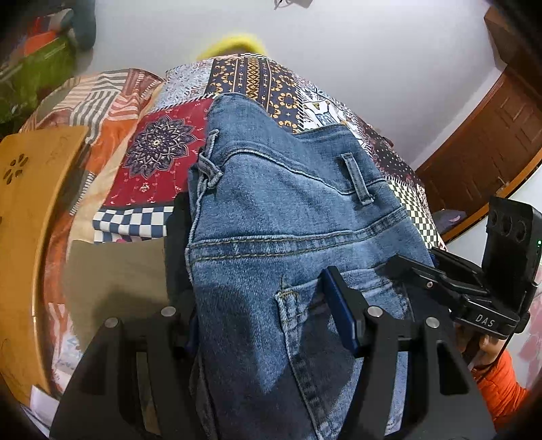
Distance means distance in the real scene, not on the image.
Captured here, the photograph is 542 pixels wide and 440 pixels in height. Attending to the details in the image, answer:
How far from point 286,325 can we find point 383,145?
0.551 m

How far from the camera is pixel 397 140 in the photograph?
1.644 m

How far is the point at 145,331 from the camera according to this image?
0.065m

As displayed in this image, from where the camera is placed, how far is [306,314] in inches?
4.17

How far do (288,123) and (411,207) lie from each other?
13.19 inches

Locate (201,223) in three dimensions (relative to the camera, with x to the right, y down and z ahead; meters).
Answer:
(-0.035, 0.002, 0.099)

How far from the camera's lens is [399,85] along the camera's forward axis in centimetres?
110.1

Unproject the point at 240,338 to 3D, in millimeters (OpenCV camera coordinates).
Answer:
(-14, 53, 81)

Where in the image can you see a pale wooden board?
[30,210]

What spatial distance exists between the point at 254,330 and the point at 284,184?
86 mm

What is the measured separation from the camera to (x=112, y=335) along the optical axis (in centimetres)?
5.5

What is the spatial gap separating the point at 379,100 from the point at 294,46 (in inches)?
30.67

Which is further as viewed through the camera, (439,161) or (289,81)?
(439,161)

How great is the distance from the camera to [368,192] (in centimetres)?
16.4

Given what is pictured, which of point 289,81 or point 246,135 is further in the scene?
point 289,81

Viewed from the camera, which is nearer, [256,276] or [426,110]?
[256,276]

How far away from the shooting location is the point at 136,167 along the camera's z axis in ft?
0.801

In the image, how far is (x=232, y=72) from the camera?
13.13 inches
